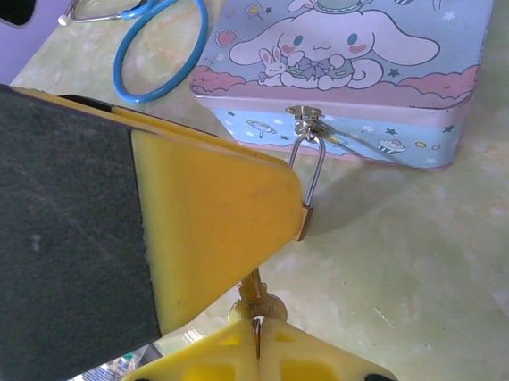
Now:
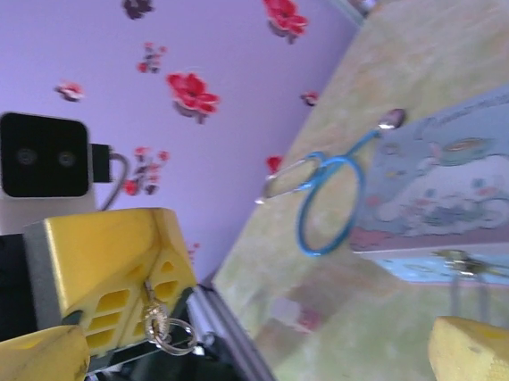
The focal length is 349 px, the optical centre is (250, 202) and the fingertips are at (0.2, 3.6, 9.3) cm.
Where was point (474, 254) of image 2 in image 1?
[327, 117]
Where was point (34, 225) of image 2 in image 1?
out of view
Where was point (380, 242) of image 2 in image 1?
[230, 87]
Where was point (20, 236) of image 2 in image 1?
out of view
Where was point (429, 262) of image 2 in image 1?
[275, 121]
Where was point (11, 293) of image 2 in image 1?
out of view
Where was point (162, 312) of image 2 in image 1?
out of view
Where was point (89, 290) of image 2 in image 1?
out of view
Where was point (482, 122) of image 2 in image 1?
out of view
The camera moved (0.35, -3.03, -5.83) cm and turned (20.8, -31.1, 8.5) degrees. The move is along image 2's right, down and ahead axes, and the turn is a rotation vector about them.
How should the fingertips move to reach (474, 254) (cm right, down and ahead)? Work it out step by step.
Match in image 1: (327, 117)
Lens distortion: small
Corrected for the turn = (327, 117) rotated by (-20.8, 31.1, -8.5) degrees = (565, 211)
Shift in x = 565 − 474 = 91 px
Pixels from centre = 565 − 250 = 315 px
Depth = (focal length × move right − pixels from centre × move ahead) / shift = (349 × 0.35 − 315 × (-5.83)) / 91 = (122.15 − (-1836.45)) / 91 = 1958.6 / 91 = 21.5 cm
Right of the camera ≈ 14.0 cm
Down from the camera ≈ 3.3 cm
Offset = (right, down, depth) − fingertips = (14.0, 3.3, 21.5) − (0.2, 3.6, 9.3) = (13.8, -0.3, 12.2) cm
Would closing now pinch that exact spot? no
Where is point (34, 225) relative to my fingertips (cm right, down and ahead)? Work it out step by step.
Match in image 1: out of view, so can't triangulate
Depth ≈ 12.8 cm
Right of the camera = (x − centre x) × depth / focal length = (34 − 250) × 12.8 / 349 = -7.9 cm
Down from the camera = (y − centre y) × depth / focal length = (225 − 202) × 12.8 / 349 = 0.8 cm
Offset = (right, down, depth) − fingertips = (-7.9, 0.8, 12.8) − (0.2, 3.6, 9.3) = (-8.1, -2.8, 3.5) cm
Would closing now pinch that exact spot? no
